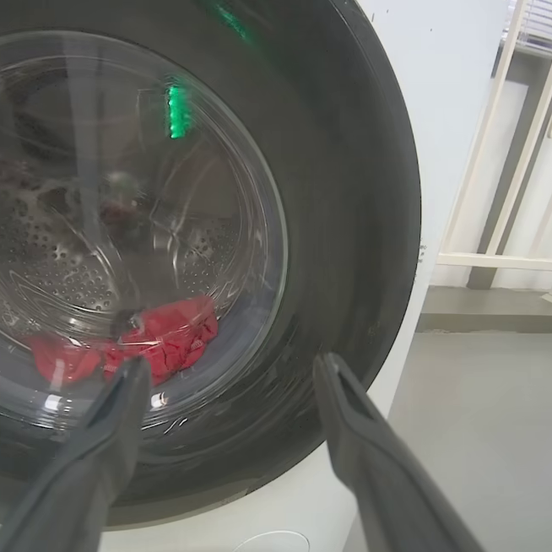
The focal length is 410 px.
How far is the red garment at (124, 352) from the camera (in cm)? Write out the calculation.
True size ≈ 17.4 cm
Edges: (41, 373), (217, 330)
Apparent size = √((217 − 41)² + (373 − 330)²) = 181 px
Depth = focal length × true size ÷ apparent size = 410 × 17.4 ÷ 181 = 39.4 cm
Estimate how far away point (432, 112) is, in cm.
30.5
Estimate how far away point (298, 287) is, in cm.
32.7
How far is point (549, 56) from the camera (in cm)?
120.8
